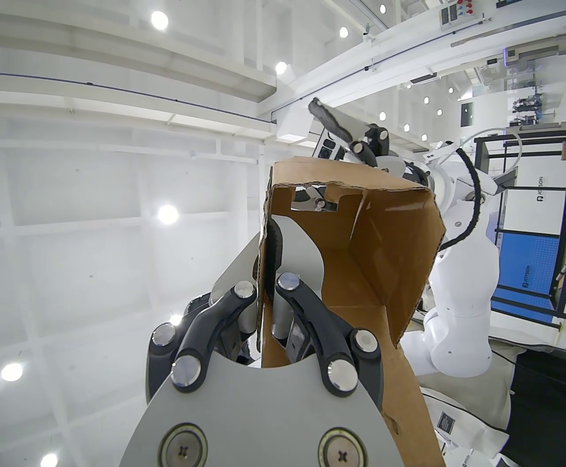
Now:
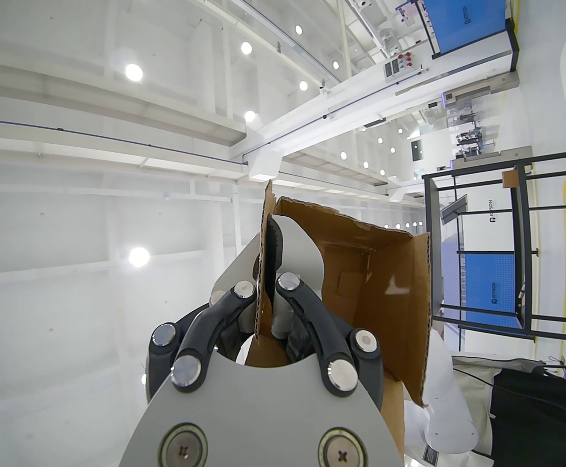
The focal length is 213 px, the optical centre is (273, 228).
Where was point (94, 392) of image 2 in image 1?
[132, 330]
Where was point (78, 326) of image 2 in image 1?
[117, 272]
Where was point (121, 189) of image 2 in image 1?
[151, 146]
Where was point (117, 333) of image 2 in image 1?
[151, 280]
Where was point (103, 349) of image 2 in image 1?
[140, 293]
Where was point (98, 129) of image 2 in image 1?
[126, 83]
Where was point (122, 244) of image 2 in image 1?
[152, 202]
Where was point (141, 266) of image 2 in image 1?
[170, 223]
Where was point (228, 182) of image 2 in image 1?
[255, 142]
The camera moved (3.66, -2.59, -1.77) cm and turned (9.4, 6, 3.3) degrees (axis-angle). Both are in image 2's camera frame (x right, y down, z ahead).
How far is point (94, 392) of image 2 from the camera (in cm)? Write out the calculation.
Same point in image 1: (132, 330)
Lens distortion: too large to triangulate
Estimated depth ~ 369.0 cm
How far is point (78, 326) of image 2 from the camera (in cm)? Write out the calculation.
Same point in image 1: (117, 272)
Lens distortion: too large to triangulate
Estimated depth ~ 360.0 cm
